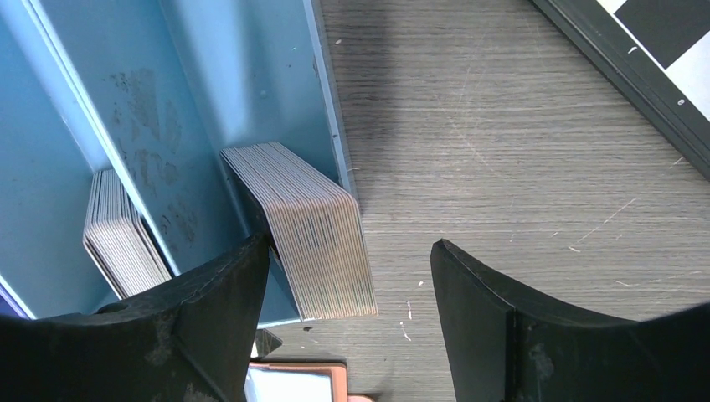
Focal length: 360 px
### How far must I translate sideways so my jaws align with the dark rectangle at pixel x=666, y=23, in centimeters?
right by 12.8 cm

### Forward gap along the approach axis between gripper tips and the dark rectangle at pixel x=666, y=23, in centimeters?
6.7 cm

